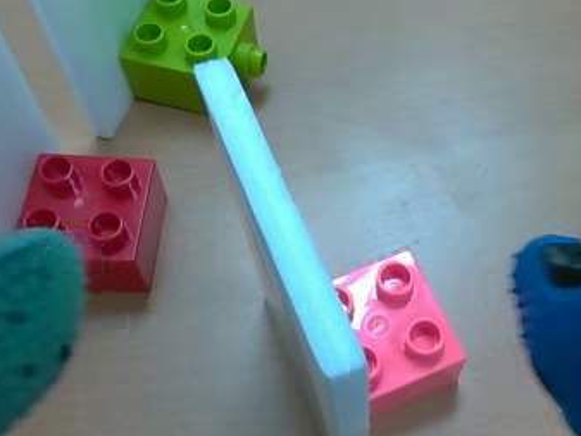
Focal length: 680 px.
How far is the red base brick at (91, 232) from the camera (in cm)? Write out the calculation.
Physical size ≈ 3.6 cm
Endpoints: (89, 290), (94, 157)
Size in the image = sqrt((94 - 89)^2 + (290 - 157)^2) = 133 px
Depth = focal length * physical size / size in the image = 680 * 3.6 / 133 = 18.4 cm
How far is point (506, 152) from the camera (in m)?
0.213
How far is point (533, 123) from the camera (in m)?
0.219
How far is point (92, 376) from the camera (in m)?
0.178
